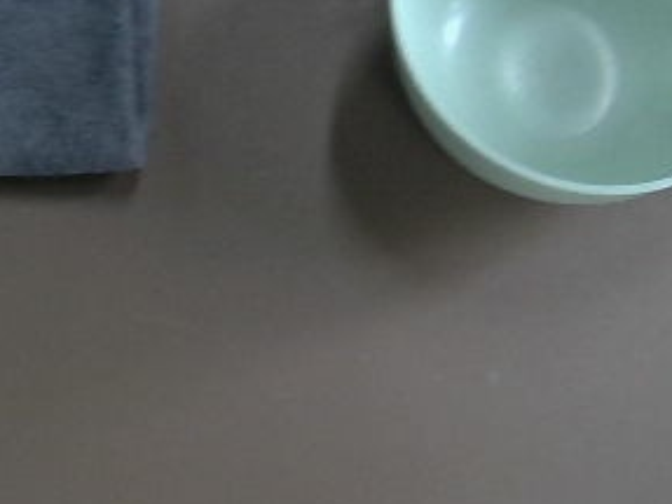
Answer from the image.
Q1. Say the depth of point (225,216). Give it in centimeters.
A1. 38.9 cm

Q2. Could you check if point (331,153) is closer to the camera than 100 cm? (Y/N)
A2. Y

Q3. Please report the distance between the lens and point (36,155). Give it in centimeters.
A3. 37.9 cm

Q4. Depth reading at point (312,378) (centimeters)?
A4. 37.6 cm

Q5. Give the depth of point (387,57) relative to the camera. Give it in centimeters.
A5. 41.4 cm

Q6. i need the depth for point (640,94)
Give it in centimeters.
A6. 40.8 cm

